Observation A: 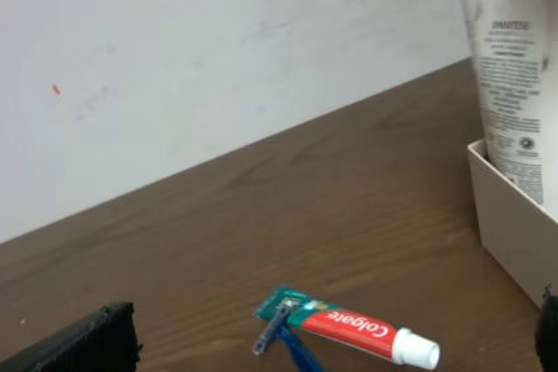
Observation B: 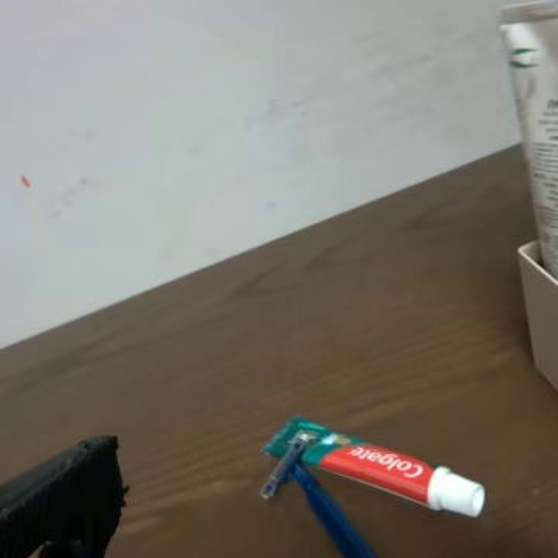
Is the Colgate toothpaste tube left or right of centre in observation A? right
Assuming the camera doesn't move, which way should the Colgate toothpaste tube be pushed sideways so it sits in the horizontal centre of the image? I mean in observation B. left
